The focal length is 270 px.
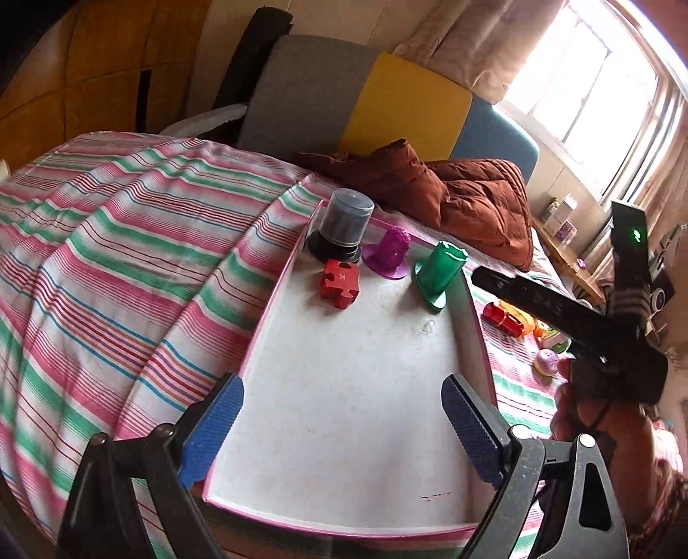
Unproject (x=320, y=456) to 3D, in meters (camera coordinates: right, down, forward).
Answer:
(-0.013, 0.097, 0.144)

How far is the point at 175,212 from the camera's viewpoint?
248 millimetres

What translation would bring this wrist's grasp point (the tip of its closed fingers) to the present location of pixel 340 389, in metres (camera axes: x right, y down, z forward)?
(0.000, 0.028, 0.050)

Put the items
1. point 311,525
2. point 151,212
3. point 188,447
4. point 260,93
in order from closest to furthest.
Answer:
1. point 188,447
2. point 311,525
3. point 151,212
4. point 260,93

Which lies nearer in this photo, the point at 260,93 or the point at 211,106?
the point at 260,93

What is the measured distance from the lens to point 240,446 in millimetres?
132

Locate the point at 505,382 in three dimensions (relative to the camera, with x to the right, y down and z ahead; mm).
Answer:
(187, 93, 249)

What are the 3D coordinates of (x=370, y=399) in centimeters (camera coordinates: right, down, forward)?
(2.1, 7.2, 18.2)

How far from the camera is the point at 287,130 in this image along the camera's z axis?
790 millimetres

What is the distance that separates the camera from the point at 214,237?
243 millimetres

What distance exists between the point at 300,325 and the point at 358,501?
136mm

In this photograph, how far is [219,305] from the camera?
0.630ft

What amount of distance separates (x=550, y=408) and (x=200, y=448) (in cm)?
38.6

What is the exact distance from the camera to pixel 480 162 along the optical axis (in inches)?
23.28

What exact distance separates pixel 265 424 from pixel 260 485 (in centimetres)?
4.0

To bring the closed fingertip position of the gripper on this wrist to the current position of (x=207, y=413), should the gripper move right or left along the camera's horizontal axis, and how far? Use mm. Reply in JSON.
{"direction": "left", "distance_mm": 46}

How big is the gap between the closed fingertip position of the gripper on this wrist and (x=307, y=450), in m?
0.063

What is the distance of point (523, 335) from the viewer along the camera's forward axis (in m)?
0.335

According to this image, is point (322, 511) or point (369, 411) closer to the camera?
point (322, 511)

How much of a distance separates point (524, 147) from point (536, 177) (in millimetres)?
419

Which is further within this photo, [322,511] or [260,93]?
[260,93]

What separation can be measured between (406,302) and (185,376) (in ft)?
0.694

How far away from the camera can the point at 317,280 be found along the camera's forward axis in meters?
0.243

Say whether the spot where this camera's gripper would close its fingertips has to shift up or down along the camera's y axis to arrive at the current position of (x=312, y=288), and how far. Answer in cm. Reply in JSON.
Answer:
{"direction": "up", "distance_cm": 4.6}

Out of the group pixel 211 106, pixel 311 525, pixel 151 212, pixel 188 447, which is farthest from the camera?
pixel 211 106

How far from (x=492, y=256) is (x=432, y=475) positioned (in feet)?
1.454

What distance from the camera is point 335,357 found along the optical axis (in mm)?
196
